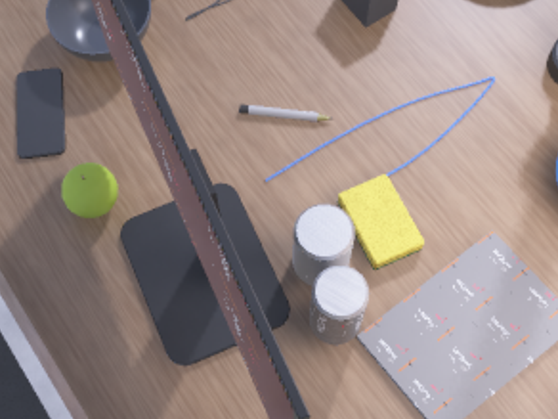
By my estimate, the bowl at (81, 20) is 1.246m from the camera.
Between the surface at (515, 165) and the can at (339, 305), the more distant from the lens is the surface at (515, 165).
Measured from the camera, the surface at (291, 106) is 1.194m away.
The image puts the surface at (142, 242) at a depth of 1.102m.
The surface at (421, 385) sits 1.022m from the camera.
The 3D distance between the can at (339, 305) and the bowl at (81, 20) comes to 0.614m.
